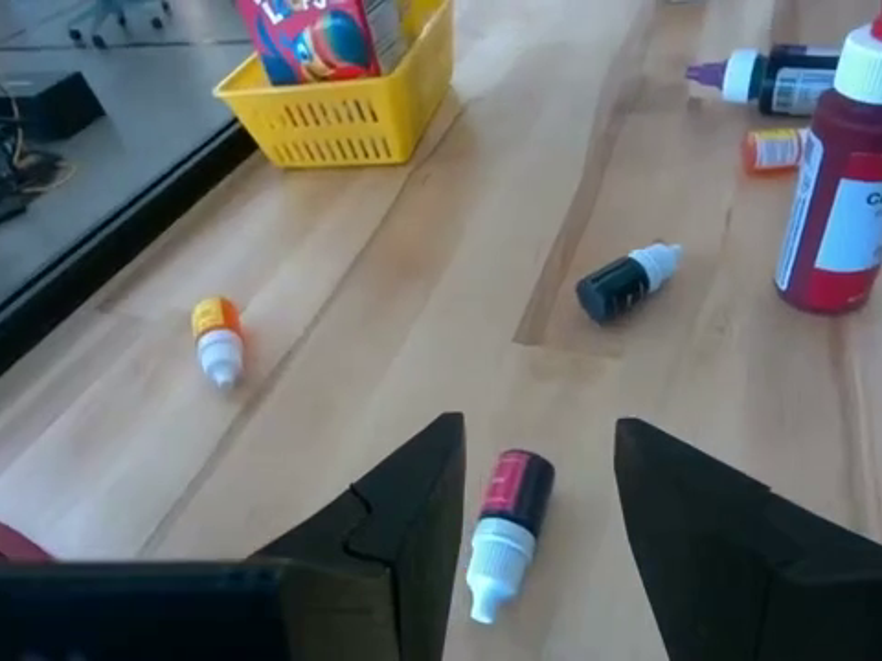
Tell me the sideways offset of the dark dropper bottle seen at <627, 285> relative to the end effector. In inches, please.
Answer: 1.7 in to the right.
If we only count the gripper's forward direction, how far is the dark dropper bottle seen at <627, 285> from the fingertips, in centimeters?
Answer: Roughly 12.2 cm.
